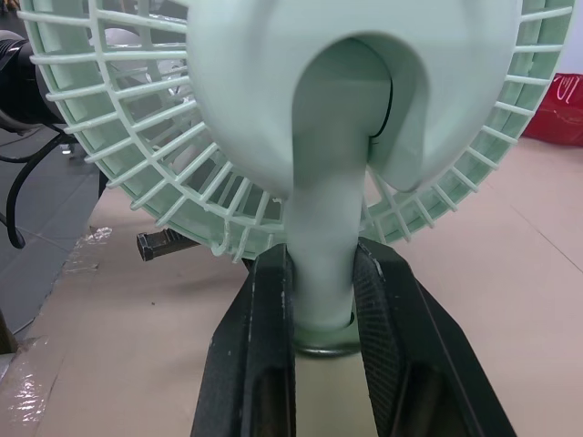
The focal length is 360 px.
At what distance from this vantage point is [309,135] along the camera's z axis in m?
0.07

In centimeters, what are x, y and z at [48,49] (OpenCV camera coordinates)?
(-6.0, -4.2, 8.6)

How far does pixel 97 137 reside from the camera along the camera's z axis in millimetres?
91

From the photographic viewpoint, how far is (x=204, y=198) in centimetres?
10.1

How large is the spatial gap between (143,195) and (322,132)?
2.16 inches

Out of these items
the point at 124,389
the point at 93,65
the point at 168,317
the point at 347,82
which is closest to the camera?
the point at 347,82

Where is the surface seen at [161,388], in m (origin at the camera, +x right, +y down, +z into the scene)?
(-0.069, 0.088, 0.184)

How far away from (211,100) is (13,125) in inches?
11.33

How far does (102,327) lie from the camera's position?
0.21m

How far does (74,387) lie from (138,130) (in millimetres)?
163

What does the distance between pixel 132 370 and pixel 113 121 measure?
0.502 feet

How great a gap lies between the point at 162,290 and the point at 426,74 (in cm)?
22.5

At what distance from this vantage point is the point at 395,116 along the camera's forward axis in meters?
0.07

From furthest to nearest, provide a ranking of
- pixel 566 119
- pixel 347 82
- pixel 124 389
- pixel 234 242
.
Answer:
pixel 566 119 > pixel 124 389 > pixel 234 242 > pixel 347 82

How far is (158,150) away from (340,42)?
0.06 m

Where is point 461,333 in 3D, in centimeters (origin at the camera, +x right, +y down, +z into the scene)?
(3.1, 2.1, 6.5)

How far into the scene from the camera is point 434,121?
0.06 metres

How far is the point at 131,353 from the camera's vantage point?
0.20 meters

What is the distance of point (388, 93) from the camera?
0.07 meters

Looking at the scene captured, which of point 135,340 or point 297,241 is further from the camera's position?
point 135,340

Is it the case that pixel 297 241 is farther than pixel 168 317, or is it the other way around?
pixel 168 317

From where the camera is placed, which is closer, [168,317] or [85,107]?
[85,107]

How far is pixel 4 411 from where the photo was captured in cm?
17.5
